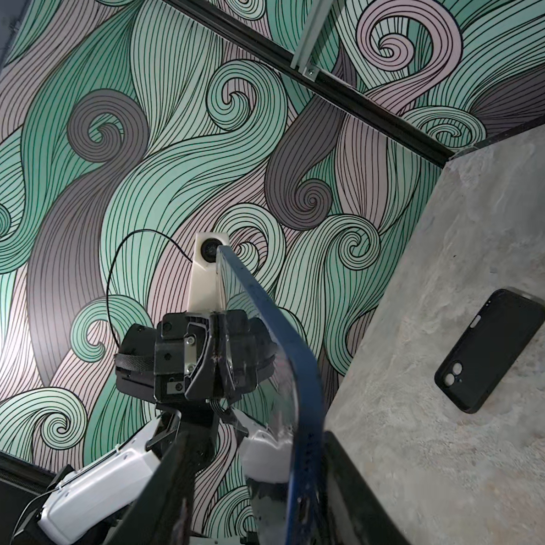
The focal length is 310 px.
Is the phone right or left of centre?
right

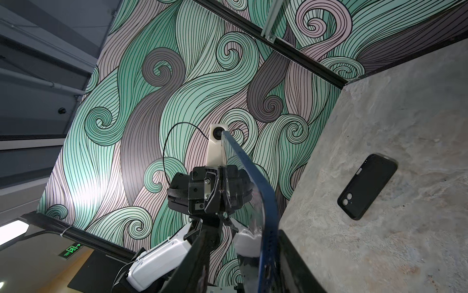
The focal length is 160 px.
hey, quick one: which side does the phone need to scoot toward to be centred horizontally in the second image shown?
left

